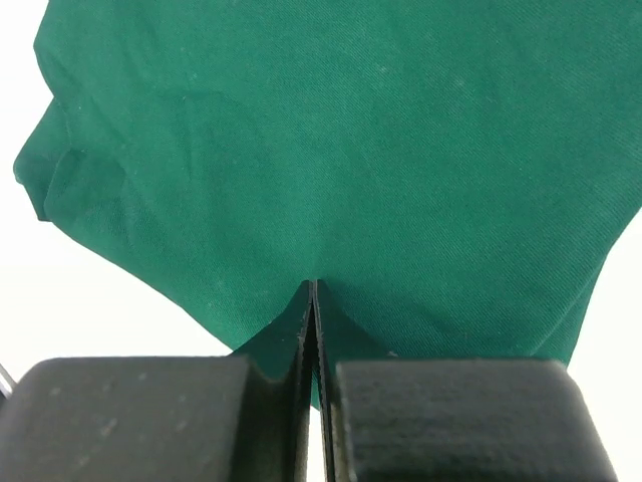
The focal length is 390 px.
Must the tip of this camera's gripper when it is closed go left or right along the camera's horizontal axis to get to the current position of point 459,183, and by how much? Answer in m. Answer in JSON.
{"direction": "right", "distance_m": 0.051}

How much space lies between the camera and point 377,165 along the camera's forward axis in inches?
5.82

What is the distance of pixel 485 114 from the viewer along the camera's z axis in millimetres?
133

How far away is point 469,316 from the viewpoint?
0.424 feet

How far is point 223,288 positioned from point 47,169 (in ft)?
0.465

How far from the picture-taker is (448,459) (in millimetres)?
28

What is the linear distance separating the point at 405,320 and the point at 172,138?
5.57 inches

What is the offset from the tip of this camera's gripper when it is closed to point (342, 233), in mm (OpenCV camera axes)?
(11, -23, 2)

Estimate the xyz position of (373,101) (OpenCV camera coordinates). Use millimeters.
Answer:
(22, -53, 149)

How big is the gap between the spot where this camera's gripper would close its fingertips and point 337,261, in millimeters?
15

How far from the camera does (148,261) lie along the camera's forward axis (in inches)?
7.30

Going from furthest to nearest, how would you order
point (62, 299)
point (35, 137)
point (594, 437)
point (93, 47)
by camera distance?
1. point (62, 299)
2. point (35, 137)
3. point (93, 47)
4. point (594, 437)

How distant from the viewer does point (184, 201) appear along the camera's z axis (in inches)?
7.29

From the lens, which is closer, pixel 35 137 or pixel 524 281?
pixel 524 281

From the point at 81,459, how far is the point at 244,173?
154 millimetres

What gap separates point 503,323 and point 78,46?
0.253 metres

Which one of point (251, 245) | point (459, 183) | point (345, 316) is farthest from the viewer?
point (251, 245)

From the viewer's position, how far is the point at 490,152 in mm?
132

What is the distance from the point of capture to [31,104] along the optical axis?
0.337 metres

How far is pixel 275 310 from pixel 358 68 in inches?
4.00

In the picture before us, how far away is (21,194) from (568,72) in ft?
1.342

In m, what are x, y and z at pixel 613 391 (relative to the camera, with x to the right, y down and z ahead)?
(0.113, 0.058, 0.146)

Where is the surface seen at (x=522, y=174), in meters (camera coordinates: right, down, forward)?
(0.068, -0.022, 0.128)

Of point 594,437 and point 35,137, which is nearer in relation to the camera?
point 594,437

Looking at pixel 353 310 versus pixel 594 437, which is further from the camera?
pixel 353 310

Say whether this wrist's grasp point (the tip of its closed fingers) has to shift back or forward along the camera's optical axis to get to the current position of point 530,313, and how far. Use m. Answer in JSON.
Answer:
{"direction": "back", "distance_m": 0.025}

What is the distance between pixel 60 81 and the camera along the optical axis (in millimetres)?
222
